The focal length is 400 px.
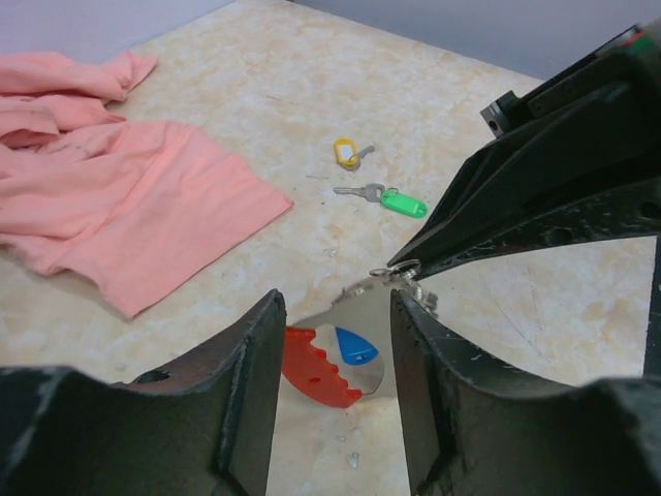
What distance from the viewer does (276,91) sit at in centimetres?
52.8

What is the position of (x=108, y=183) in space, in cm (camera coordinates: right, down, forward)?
(-21.6, -6.2, 38.1)

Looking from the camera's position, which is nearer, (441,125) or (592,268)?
(592,268)

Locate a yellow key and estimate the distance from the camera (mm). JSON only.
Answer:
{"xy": [346, 154], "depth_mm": 448}

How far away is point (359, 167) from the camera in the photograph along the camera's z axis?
441 millimetres

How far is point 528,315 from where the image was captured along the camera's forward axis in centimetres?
33.7

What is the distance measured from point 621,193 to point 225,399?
0.452ft

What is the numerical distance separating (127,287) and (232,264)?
85mm

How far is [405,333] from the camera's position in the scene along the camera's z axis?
119 mm

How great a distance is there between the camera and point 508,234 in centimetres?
16.7

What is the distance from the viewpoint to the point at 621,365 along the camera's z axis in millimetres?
314

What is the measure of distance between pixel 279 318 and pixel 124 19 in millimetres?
609

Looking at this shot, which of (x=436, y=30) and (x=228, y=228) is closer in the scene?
(x=228, y=228)

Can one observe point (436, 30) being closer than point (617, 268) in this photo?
No

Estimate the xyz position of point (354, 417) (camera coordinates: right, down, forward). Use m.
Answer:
(0.013, 0.116, 0.277)

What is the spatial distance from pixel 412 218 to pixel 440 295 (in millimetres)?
89

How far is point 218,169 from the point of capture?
0.415 metres

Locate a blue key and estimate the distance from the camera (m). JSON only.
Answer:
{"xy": [354, 346], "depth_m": 0.217}

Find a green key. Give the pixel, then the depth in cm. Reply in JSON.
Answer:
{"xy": [403, 203], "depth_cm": 40.4}

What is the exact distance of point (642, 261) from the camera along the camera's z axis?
382 mm

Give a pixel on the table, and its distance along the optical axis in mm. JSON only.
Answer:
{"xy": [537, 310], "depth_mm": 340}
